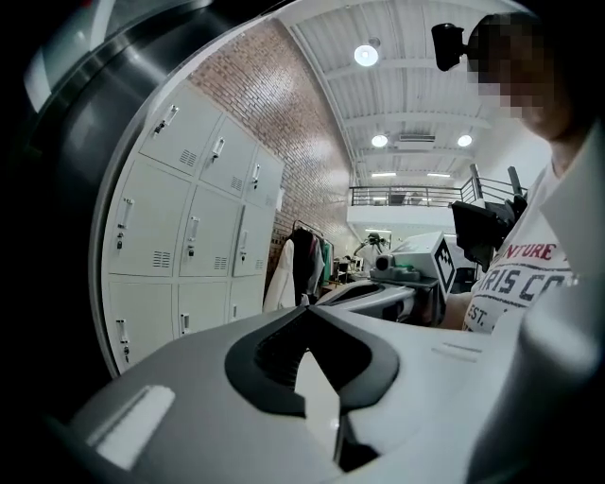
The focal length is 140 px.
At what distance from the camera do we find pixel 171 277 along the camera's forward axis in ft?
1.544

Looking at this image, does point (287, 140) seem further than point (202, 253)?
Yes

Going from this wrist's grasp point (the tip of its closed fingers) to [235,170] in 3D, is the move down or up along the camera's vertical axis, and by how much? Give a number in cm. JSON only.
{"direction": "up", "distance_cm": 45.4}

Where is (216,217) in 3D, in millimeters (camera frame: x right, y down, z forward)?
(-438, -116, 660)

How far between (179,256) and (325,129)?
12.165 feet

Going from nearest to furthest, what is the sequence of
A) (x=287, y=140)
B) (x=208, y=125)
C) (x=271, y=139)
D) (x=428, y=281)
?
1. (x=428, y=281)
2. (x=208, y=125)
3. (x=271, y=139)
4. (x=287, y=140)

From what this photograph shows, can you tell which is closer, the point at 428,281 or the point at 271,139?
the point at 428,281

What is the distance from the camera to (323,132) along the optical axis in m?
2.756

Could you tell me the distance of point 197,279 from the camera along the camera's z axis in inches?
22.69

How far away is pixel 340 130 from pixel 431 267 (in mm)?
5317

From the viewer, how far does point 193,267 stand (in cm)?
56.0

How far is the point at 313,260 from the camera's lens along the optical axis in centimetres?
158.1

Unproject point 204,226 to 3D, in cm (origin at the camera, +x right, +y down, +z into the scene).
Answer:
(-47.1, -6.8, 60.5)

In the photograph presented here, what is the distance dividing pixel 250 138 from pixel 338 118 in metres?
4.316

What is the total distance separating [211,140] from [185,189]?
11.61 inches

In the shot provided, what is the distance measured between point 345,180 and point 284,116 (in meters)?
3.160

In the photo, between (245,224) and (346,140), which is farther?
(346,140)

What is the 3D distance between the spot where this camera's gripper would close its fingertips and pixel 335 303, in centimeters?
2.2

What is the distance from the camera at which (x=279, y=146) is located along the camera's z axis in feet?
5.321

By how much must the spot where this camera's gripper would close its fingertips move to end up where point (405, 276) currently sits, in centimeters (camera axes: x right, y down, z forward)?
(10.6, -1.3, 2.7)

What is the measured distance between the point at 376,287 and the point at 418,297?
0.047 metres

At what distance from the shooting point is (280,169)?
1.067m

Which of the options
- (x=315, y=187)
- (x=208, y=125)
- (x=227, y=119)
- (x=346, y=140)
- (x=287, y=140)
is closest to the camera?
(x=208, y=125)

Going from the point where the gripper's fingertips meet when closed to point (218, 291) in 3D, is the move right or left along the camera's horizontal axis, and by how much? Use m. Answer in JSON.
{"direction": "left", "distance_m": 0.458}

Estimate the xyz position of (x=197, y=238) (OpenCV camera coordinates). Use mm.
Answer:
(-491, -9, 575)

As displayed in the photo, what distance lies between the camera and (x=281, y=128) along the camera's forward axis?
1604 millimetres

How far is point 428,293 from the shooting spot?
4.48 inches
